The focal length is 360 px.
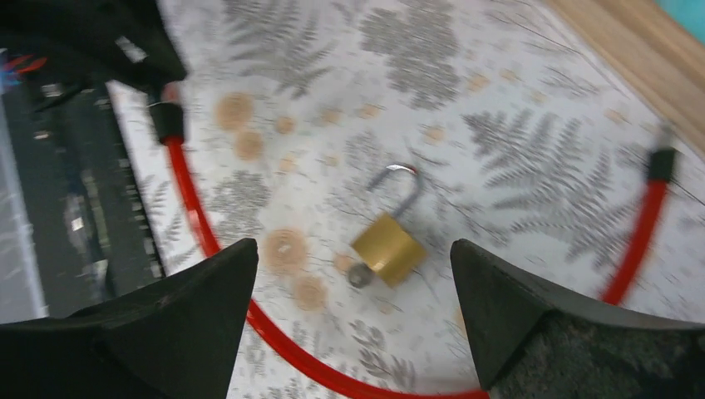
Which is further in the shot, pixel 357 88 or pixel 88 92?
pixel 88 92

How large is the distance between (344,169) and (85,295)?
0.880ft

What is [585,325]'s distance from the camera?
0.209ft

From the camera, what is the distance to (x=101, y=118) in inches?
14.64

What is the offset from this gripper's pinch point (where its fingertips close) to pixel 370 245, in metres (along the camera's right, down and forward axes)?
(0.012, 0.014, 0.129)

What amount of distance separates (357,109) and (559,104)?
0.169 meters

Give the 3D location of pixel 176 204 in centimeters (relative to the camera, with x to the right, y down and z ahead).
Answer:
(-16.9, 0.0, 33.7)

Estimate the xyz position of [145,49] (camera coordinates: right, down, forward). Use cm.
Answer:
(-12.5, -9.2, 21.2)

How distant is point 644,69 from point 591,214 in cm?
11.3

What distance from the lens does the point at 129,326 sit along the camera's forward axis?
2.64 inches

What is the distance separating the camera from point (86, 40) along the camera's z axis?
202 mm

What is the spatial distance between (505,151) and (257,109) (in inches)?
8.92

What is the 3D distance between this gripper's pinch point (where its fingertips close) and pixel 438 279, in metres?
0.154

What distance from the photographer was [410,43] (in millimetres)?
327

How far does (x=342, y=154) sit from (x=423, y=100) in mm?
85

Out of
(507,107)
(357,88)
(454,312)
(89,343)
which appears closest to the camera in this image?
(89,343)

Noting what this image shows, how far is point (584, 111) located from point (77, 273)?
0.471 metres

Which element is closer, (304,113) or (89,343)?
(89,343)

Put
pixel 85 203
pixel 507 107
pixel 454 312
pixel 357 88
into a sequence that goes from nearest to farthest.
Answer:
1. pixel 454 312
2. pixel 507 107
3. pixel 357 88
4. pixel 85 203

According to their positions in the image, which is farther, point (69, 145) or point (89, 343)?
point (69, 145)

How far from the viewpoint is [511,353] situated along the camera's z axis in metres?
0.093

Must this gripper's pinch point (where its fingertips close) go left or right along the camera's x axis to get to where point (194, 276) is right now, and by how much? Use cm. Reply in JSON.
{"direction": "left", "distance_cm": 4.5}

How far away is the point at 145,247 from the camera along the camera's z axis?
1.094 feet

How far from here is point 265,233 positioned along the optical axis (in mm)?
315

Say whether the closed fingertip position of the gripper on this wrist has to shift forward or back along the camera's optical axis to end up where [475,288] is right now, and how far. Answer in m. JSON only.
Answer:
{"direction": "back", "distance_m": 0.029}

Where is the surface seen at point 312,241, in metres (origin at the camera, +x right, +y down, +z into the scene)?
(-0.037, 0.032, 0.307)

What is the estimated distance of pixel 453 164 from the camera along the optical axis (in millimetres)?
298
